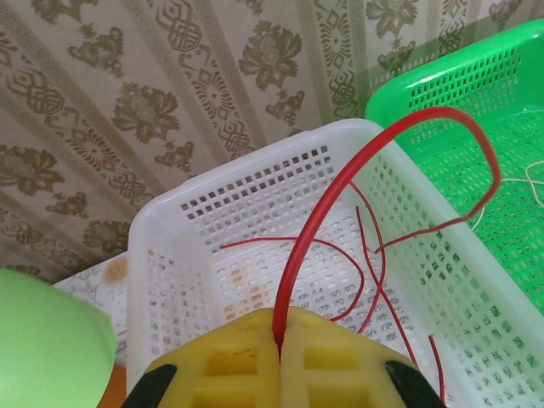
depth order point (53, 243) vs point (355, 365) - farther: point (53, 243)
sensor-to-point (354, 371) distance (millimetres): 61
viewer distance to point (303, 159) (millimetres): 345
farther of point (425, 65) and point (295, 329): point (425, 65)
